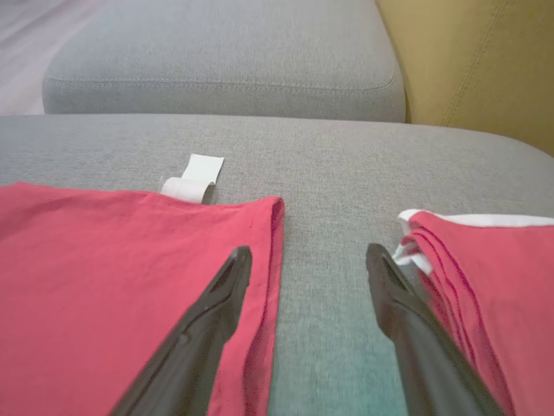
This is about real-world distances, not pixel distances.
pixel (x=441, y=371)–pixel (x=130, y=144) distance ... 26.6 cm.
straight-line distance pixel (x=25, y=78) to pixel (x=96, y=263) ... 138.6 cm.
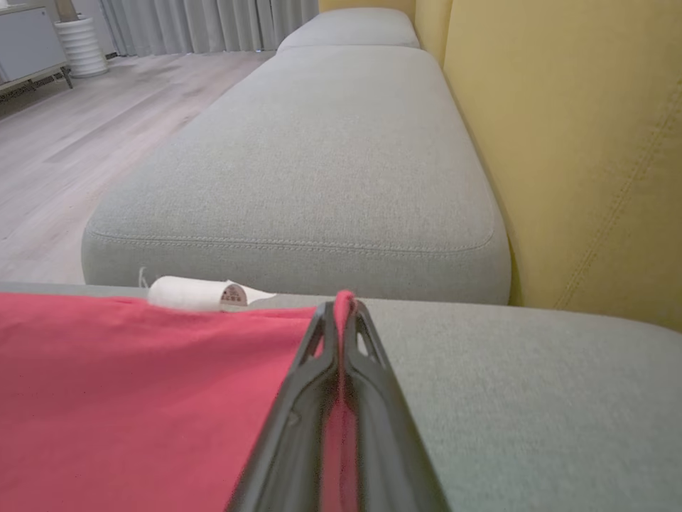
pixel (x=479, y=375)–pixel (x=68, y=205) distance ... 137.8 cm.
straight-line distance pixel (x=658, y=139) to pixel (x=52, y=63) ... 302.8 cm.
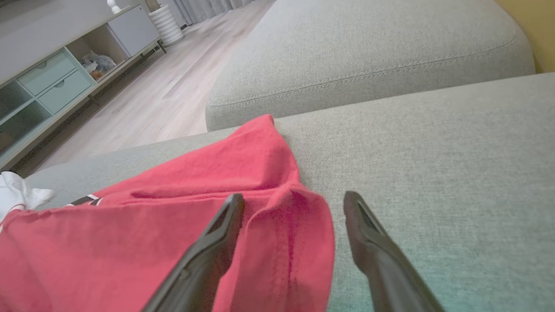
pixel (x=171, y=109)–pixel (x=156, y=47) distance ... 190.3 cm.
straight-line distance pixel (x=285, y=69) to pixel (x=102, y=18) ... 291.5 cm.
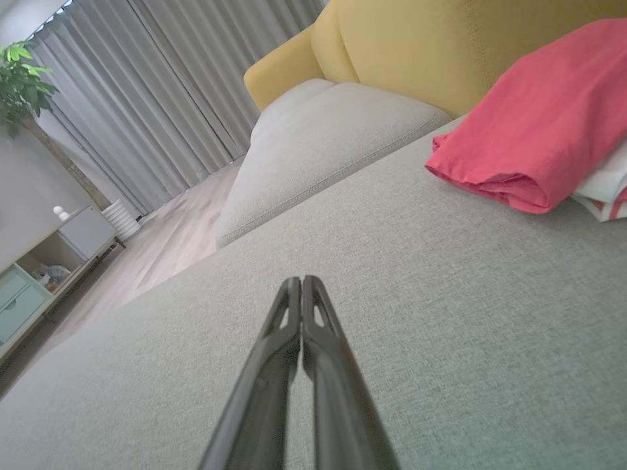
pixel (x=176, y=175)–pixel (x=90, y=343) distance ... 357.6 cm.
straight-line distance pixel (x=49, y=391) to pixel (x=74, y=293) ... 270.3 cm.
